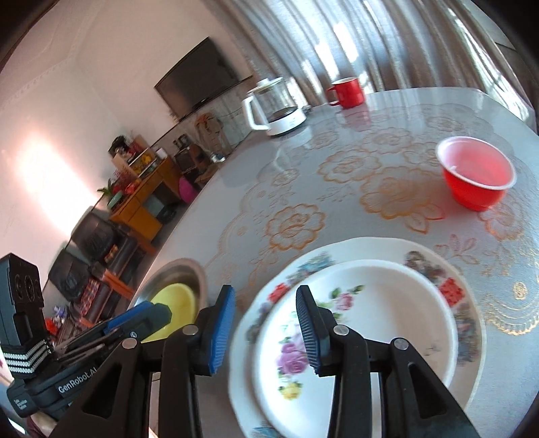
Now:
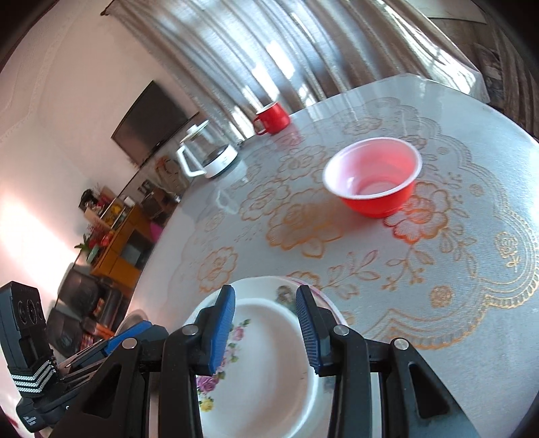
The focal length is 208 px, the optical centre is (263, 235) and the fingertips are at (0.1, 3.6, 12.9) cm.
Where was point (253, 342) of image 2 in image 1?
[366, 311]
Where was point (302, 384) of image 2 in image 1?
[437, 353]
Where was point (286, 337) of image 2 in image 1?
[414, 306]
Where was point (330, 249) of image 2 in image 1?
[434, 228]
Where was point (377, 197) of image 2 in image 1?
[487, 188]
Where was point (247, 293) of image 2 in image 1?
[360, 255]
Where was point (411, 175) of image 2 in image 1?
[510, 180]
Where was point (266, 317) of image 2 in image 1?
[392, 283]
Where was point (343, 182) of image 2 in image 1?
[450, 167]
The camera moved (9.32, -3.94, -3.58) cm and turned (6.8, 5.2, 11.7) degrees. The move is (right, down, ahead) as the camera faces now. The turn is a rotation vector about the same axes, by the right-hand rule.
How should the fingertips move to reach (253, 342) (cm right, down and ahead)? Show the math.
In image 1: (366, 311)
Lens distortion: too large to triangulate
Depth ≈ 18.0 cm
Right of the camera ≈ -1.0 cm
Down from the camera ≈ 10.3 cm
From the fingertips = (right, down, depth) - fingertips = (-1.0, 10.3, 18.0) - (0.1, 3.6, 12.9) = (-1.1, 6.7, 5.1) cm
Would the fingertips close on that exact spot? no
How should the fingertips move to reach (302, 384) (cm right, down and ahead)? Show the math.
In image 1: (437, 353)
Lens distortion: too large to triangulate
Depth ≈ 12.2 cm
Right of the camera ≈ 2.9 cm
Down from the camera ≈ 11.1 cm
From the fingertips = (right, down, depth) - fingertips = (2.9, 11.1, 12.2) - (0.1, 3.6, 12.9) = (2.8, 7.5, -0.7) cm
Would the fingertips close on that exact spot? no
